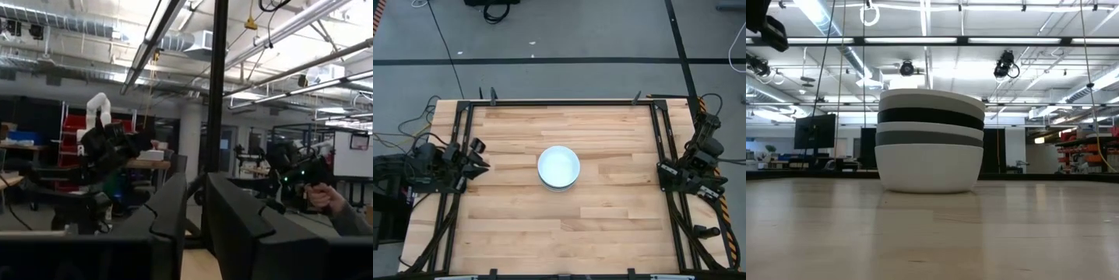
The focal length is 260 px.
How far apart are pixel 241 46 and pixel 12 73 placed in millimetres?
3922

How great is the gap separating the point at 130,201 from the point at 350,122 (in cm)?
506.1

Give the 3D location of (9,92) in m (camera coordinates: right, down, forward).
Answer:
(-3.002, -0.800, 4.289)

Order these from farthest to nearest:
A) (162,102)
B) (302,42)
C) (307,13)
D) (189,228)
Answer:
(162,102), (302,42), (307,13), (189,228)

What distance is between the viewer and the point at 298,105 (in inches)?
225.34

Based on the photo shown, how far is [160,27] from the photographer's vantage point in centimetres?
269.4

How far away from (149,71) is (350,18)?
10.643ft

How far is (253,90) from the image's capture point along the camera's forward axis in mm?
5417

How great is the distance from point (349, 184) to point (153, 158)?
163.68 inches

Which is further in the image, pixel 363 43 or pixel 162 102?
pixel 162 102

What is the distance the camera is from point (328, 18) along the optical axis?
3.355m

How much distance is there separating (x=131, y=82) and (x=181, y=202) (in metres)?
4.965

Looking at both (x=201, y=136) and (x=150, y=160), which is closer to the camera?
(x=150, y=160)

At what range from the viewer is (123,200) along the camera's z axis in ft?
8.975

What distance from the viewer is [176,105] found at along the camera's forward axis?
5.394 metres

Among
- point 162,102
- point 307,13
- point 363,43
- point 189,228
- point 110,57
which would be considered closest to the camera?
point 189,228

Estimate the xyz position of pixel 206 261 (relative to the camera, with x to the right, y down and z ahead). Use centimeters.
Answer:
(5.4, 33.5, 71.1)

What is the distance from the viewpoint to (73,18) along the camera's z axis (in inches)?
138.46

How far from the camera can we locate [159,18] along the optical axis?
2628mm

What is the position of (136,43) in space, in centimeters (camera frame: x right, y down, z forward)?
(-75.0, -146.3, 391.2)

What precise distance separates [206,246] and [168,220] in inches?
31.72

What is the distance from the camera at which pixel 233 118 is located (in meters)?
5.567

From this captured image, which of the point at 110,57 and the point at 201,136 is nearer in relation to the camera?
the point at 110,57
